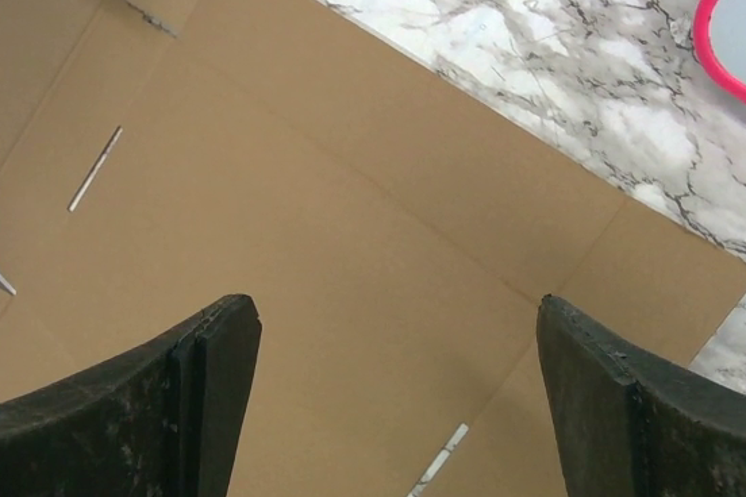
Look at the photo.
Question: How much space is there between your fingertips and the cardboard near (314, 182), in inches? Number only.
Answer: 6.3

